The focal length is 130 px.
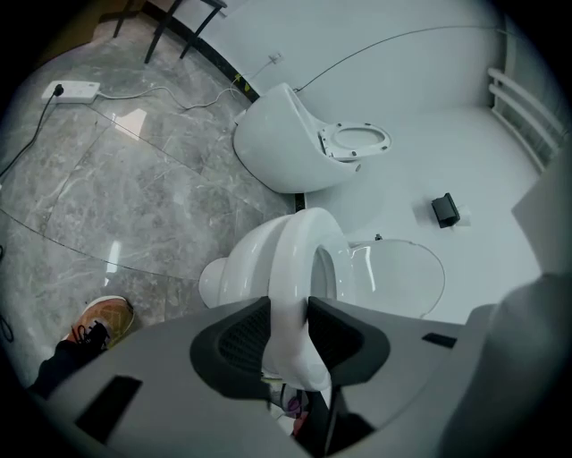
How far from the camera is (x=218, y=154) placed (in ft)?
1.885

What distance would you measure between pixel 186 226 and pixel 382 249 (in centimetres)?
74.6

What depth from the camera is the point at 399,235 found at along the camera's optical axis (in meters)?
0.703

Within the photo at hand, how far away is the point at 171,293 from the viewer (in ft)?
1.038

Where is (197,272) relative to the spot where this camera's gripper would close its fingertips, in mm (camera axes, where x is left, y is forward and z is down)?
(325, 299, 96)

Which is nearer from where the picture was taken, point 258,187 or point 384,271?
point 384,271

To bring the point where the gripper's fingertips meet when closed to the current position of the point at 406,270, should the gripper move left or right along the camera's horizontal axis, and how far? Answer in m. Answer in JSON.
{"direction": "right", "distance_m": 0.456}

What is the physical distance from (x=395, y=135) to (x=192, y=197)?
159.0 centimetres

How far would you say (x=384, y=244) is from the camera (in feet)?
1.593

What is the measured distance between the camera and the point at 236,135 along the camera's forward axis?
0.612 m

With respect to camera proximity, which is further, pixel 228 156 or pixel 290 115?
pixel 228 156

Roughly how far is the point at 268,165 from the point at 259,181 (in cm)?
16.6

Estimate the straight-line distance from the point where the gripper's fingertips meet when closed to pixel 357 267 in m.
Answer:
0.470

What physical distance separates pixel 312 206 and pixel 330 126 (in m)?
0.623

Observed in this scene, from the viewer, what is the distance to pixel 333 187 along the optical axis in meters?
1.076

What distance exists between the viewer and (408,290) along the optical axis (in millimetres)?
393

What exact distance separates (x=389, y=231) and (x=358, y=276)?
1.614 ft

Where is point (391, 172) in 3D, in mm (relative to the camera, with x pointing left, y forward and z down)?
(-783, 845, -443)

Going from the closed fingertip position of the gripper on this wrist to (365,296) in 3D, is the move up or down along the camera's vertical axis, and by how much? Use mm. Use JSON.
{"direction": "down", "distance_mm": 200}

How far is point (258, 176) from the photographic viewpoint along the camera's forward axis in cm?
77.5

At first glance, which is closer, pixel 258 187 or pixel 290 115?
pixel 290 115

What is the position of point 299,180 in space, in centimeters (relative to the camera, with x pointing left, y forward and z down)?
(-6.4, 75.8, -29.0)

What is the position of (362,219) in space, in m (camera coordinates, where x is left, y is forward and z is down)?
(-0.510, 0.869, -0.071)

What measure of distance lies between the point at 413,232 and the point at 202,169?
3.882ft

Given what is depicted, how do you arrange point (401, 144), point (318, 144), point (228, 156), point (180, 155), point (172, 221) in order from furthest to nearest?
point (401, 144) > point (318, 144) > point (228, 156) > point (180, 155) > point (172, 221)

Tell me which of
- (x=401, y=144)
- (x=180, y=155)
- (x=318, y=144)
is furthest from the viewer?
(x=401, y=144)

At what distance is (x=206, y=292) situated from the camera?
1.230 ft
